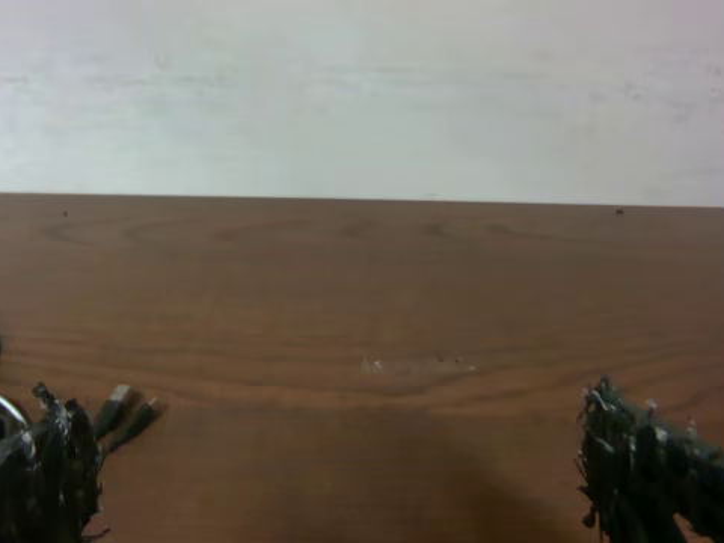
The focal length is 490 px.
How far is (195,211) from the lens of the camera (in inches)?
22.19

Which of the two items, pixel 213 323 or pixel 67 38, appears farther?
pixel 67 38

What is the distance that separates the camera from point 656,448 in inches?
3.06

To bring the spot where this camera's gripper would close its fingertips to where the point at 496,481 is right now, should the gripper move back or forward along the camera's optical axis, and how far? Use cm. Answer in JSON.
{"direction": "forward", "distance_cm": 18.3}

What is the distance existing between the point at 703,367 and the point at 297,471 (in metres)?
0.299

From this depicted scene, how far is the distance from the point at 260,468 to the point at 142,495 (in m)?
0.065

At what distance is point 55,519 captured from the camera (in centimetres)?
7.9

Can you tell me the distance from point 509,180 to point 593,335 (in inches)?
10.61

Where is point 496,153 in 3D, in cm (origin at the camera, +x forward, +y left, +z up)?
(59.2, -15.9, 14.1)

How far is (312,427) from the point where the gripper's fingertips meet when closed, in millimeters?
220

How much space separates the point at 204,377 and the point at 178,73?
1.205 ft

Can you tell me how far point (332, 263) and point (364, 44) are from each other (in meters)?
0.244

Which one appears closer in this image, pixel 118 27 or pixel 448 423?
pixel 448 423

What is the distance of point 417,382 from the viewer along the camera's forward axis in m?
0.342

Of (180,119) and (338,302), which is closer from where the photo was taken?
(338,302)

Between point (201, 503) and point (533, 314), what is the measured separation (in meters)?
0.291

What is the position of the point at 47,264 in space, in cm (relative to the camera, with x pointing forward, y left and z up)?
(45.4, 30.6, 0.7)

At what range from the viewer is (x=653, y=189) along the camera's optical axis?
24.49 inches

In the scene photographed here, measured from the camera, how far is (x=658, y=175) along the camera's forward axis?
2.012 ft

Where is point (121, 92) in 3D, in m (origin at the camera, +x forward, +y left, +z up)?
(0.540, 0.276, 0.205)

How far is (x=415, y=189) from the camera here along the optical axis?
61.2 cm

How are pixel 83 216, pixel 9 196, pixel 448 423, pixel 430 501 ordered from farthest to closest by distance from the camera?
pixel 9 196
pixel 83 216
pixel 448 423
pixel 430 501

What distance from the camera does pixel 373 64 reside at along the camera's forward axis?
1.760 feet

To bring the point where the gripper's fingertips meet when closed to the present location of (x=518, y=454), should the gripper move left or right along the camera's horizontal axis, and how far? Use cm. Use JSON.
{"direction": "right", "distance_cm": 9.8}

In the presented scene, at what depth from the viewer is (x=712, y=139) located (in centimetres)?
59.3

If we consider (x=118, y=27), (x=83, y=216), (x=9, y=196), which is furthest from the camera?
(x=9, y=196)

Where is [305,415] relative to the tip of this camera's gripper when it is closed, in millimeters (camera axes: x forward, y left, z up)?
(217, 30, -58)
